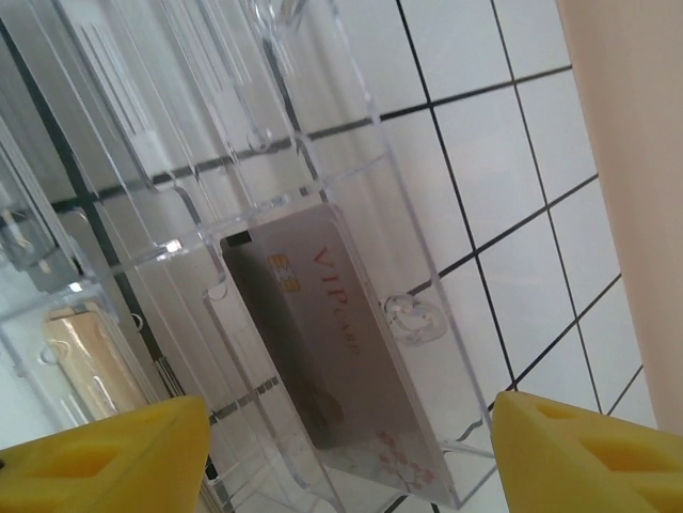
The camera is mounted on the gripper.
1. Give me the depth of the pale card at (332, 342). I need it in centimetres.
The depth is 11.8 centimetres.
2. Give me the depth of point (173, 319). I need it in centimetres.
The depth is 16.9 centimetres.
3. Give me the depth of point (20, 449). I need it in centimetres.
The depth is 6.8 centimetres.
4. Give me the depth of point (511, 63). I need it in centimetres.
The depth is 31.6 centimetres.
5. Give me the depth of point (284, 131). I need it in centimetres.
The depth is 20.2 centimetres.
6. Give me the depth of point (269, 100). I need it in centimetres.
The depth is 19.9 centimetres.
